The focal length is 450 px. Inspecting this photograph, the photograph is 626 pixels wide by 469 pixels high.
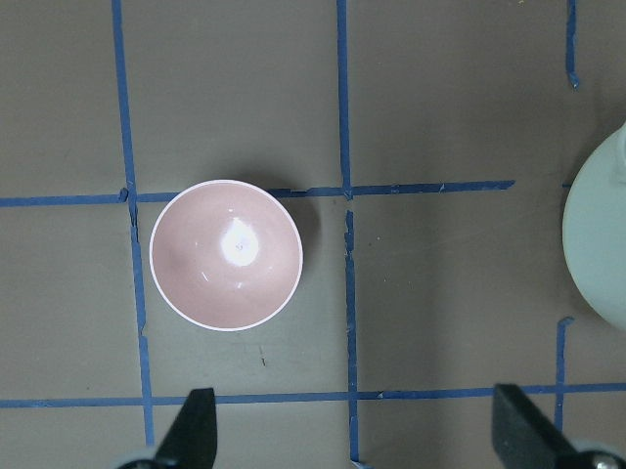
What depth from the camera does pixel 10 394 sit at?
20.85 inches

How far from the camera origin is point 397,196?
500mm

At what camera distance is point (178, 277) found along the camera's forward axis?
0.47 metres

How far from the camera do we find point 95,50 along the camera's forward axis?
486 mm

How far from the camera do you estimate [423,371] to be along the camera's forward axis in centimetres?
52.2

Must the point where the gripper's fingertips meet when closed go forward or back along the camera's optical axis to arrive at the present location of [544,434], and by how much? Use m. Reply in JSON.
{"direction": "back", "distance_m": 0.046}

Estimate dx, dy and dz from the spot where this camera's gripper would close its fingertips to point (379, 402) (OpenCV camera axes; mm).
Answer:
(60, 138, 366)

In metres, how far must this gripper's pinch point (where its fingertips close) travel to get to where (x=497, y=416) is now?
0.05

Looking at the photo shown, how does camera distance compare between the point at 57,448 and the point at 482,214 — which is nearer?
the point at 482,214

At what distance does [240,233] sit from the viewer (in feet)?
1.64

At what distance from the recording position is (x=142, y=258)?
0.51 metres

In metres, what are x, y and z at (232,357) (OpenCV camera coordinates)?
(-0.098, 0.143, 0.522)

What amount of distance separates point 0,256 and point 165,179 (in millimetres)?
211

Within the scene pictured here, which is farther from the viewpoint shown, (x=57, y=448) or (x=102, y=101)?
(x=57, y=448)

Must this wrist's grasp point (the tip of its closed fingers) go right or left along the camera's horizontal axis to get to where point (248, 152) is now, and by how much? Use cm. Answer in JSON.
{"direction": "left", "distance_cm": 8.7}

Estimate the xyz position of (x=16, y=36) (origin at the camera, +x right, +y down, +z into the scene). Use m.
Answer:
(-0.325, -0.213, 0.485)

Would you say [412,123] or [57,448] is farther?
[57,448]

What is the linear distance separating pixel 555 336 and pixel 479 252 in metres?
0.13

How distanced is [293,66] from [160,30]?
147mm

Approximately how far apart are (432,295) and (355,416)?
16.9 centimetres

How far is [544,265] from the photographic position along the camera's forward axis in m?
0.51

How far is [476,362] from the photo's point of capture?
52.0 cm

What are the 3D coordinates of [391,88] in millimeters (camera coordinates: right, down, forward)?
(80, -157, 488)

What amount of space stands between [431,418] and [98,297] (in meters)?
0.41

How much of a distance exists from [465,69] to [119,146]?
38.4 cm
